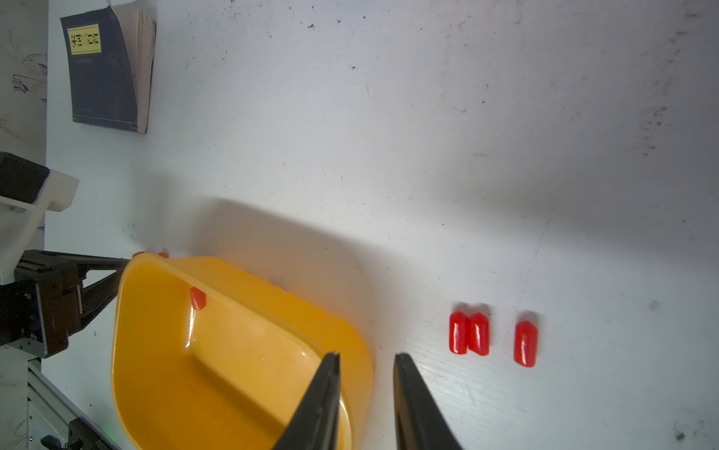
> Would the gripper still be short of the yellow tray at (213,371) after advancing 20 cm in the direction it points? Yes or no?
No
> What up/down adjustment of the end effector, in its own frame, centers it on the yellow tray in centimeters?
16.4 cm down
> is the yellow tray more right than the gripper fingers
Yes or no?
No
